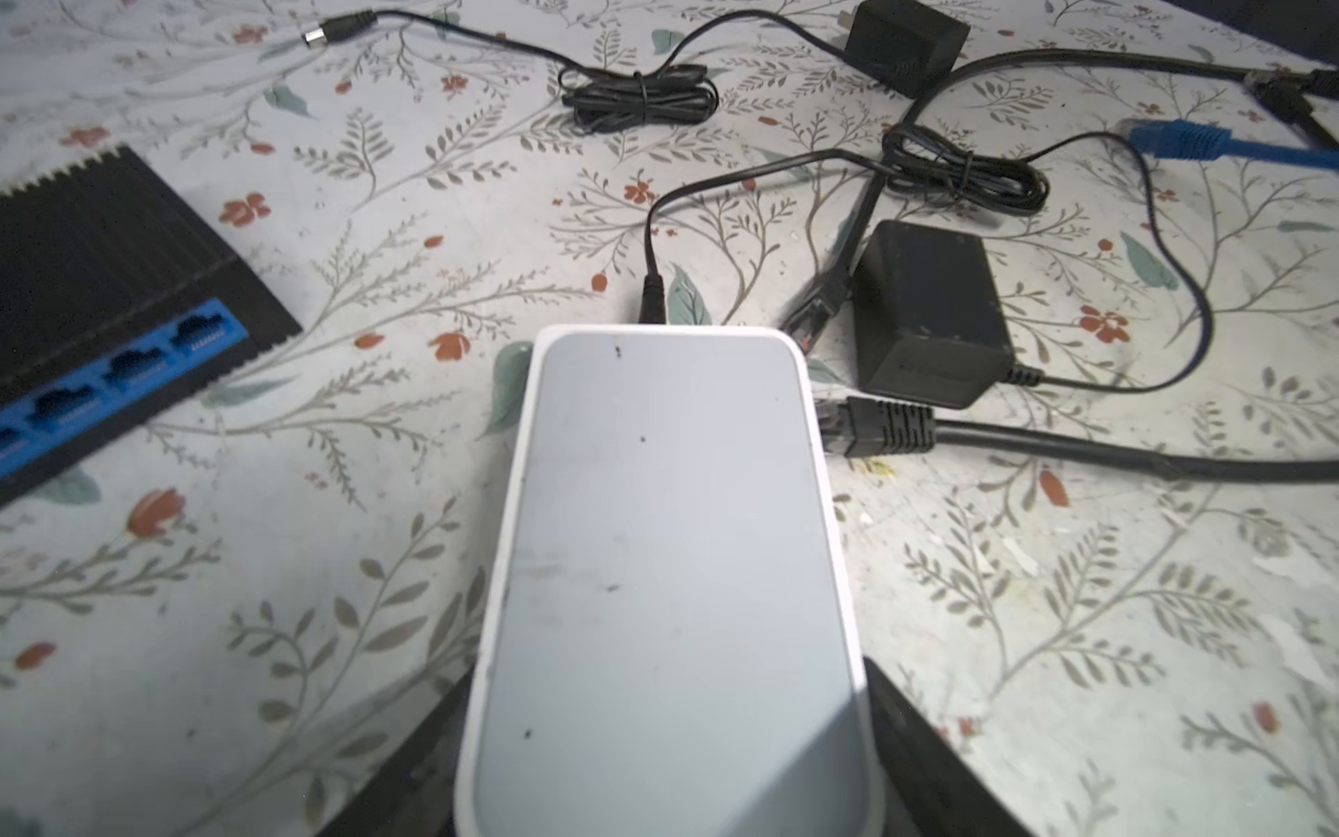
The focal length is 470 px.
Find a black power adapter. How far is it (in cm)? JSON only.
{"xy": [928, 311], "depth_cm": 13.2}
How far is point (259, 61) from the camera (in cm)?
21.8
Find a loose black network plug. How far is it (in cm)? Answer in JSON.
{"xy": [877, 427], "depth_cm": 12.8}
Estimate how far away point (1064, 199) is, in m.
0.21
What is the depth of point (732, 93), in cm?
23.9
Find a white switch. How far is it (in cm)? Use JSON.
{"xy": [667, 543], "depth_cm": 9.4}
